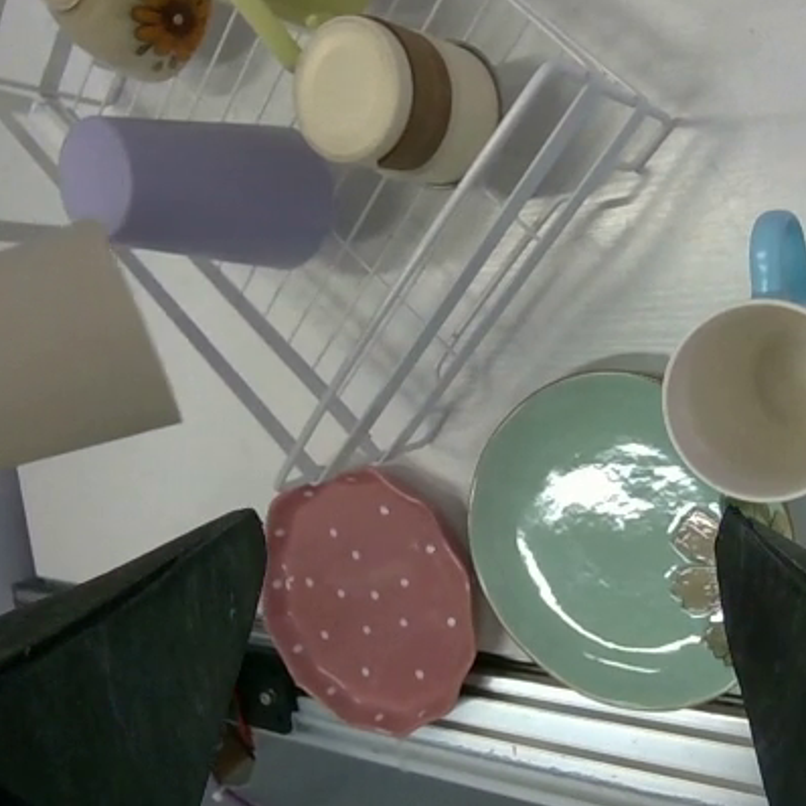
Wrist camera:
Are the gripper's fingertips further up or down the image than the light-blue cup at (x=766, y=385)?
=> The gripper's fingertips are further down in the image.
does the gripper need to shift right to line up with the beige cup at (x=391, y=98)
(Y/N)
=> N
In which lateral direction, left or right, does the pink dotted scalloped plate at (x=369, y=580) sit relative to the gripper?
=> Easy: left.
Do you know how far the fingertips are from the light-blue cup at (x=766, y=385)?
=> About 0.297 m from the light-blue cup at (x=766, y=385).
